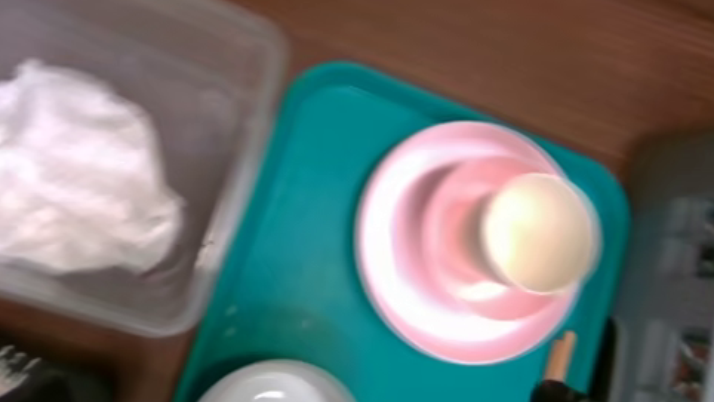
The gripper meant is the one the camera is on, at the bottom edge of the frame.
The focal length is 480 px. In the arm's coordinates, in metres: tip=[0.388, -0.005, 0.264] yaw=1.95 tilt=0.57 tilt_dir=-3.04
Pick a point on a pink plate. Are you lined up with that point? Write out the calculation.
Pink plate: at (442, 325)
Spot straight below the gripper: (239, 307)
Error right in the image ≈ 0.156 m
Error up in the image ≈ -0.015 m
Image right, in the arm's axes = (cos(yaw), sin(yaw)) = (cos(1.95), sin(1.95)) = (-0.370, 0.929)
Image up, in the arm's axes = (-sin(yaw), cos(yaw)) = (-0.929, -0.370)
Move = error right · image right + error up · image up = 0.156 · (-0.370, 0.929) + (-0.015) · (-0.929, -0.370) = (-0.044, 0.150) m
Target = tip + move = (0.388, -0.005) + (-0.044, 0.150) = (0.344, 0.145) m
Length of the move = √((-0.044)² + 0.150²) = 0.156 m
Lined up (within 0.02 m)? 0.156 ≥ 0.02, so no
